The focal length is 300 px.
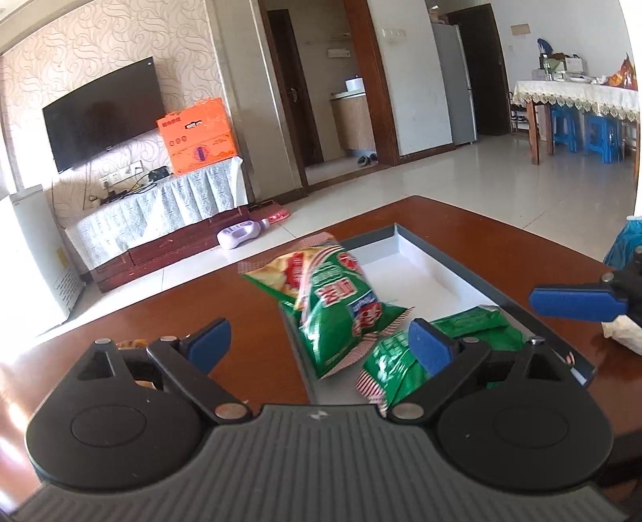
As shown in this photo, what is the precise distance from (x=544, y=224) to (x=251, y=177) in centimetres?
198.7

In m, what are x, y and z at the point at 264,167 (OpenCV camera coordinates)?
(-0.439, -0.627, 2.222)

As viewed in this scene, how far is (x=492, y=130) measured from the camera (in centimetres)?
373.8

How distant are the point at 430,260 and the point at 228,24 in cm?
233.7

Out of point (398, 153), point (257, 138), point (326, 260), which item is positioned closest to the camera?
point (326, 260)

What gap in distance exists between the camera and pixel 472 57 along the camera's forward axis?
3460mm

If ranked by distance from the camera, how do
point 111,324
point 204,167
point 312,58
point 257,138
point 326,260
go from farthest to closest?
point 312,58 > point 257,138 > point 204,167 > point 111,324 > point 326,260

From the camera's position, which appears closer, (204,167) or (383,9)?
(204,167)

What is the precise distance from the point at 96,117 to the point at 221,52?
1.024 meters

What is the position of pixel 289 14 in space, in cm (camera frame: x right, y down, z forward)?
(-40.6, -294.5, 289.8)

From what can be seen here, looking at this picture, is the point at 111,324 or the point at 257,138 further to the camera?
the point at 257,138

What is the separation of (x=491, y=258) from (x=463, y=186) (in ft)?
6.022

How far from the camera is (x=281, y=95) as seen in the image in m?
2.074

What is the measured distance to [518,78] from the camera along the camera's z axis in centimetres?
313.0

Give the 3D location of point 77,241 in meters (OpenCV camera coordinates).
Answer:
(-1.540, -0.052, 1.421)

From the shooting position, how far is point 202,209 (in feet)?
5.680

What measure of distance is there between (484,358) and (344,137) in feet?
12.582

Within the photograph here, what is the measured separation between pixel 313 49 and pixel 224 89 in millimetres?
1997

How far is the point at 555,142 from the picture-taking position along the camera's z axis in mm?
2736

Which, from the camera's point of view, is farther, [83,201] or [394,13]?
[394,13]

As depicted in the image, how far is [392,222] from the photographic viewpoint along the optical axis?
492mm

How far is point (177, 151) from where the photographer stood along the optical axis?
1575 mm

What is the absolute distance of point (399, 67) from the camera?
96.04 inches
